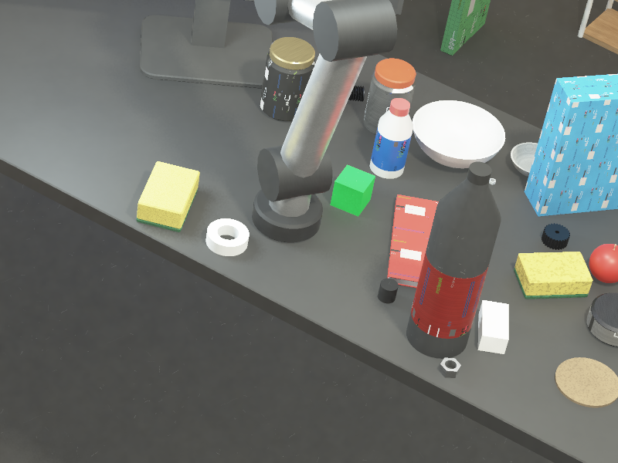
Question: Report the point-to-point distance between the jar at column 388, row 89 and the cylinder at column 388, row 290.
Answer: Approximately 0.39 m.

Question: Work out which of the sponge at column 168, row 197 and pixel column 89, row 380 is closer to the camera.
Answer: Pretty sure it's the sponge at column 168, row 197.

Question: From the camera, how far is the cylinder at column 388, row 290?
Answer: The camera is 2.63 m from the cylinder at column 388, row 290.

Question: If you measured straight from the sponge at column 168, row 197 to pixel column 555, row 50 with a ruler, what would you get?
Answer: Roughly 2.07 m in a straight line.

